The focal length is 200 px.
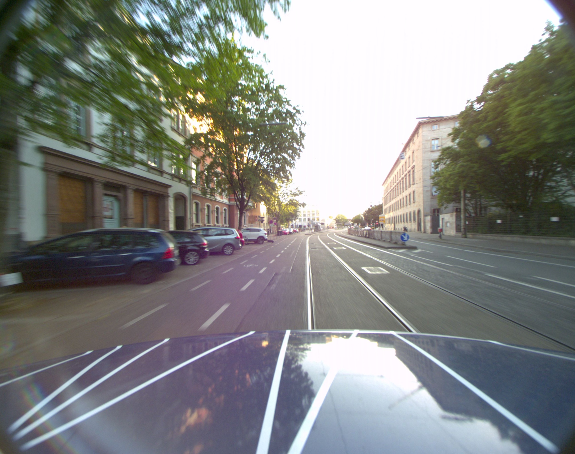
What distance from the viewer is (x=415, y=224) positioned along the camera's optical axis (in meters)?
41.8

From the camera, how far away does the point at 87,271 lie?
5070 millimetres

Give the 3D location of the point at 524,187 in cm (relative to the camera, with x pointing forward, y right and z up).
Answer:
(1741, 2033, 360)

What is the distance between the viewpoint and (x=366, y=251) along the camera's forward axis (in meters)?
12.9

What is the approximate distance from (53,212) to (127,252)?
20.3 feet

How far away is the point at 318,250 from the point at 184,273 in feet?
28.9

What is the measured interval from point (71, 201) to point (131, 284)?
687cm

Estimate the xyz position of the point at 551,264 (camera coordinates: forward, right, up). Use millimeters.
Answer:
(8969, 11690, -1568)

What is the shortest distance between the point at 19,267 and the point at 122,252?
185cm

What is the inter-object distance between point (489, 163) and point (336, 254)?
49.7ft

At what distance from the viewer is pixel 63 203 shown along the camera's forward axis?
9067 millimetres

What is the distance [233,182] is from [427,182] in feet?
117

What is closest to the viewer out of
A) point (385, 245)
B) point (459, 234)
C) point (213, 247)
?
point (213, 247)

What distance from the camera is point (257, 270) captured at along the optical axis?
27.0 ft

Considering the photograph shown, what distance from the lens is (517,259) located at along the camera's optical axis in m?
10.3

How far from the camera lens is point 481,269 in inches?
296

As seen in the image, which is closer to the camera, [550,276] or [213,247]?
[550,276]

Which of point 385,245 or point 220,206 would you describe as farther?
point 220,206

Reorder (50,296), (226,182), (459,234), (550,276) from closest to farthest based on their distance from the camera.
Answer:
(50,296) < (550,276) < (226,182) < (459,234)

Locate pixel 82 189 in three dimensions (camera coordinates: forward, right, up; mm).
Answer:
(9814, -10011, 1941)

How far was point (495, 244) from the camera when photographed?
16.0 meters

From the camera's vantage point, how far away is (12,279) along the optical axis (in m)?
4.52

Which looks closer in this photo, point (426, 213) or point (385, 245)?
point (385, 245)
